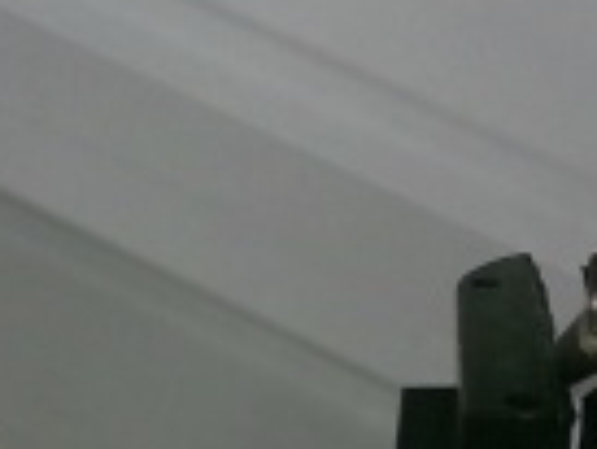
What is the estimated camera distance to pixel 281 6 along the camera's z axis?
0.704 ft

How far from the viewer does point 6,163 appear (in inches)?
8.08

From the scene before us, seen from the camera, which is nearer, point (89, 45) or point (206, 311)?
point (206, 311)

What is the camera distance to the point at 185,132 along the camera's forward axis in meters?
0.204

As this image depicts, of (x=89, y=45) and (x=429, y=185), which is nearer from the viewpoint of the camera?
(x=429, y=185)

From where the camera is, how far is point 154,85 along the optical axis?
0.209 meters

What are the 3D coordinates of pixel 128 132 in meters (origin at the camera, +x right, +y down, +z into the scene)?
(-0.034, -0.019, 0.206)

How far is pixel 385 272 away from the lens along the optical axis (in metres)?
0.188

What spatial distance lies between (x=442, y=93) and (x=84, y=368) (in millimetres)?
91

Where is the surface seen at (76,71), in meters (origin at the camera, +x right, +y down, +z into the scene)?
(-0.045, -0.032, 0.212)

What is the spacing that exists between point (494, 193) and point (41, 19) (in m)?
0.104

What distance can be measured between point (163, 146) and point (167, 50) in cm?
2.3

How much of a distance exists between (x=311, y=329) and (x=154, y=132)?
0.054 m

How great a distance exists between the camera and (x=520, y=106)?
0.200 meters

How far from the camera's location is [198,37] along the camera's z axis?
213 millimetres

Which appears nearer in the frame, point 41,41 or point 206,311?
point 206,311

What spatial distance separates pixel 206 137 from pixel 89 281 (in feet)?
0.123

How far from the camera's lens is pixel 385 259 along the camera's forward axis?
189 mm

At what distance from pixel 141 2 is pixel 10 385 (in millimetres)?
86

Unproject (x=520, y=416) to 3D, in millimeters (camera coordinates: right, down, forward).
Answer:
(18, 16, 76)

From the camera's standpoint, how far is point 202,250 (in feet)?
0.635
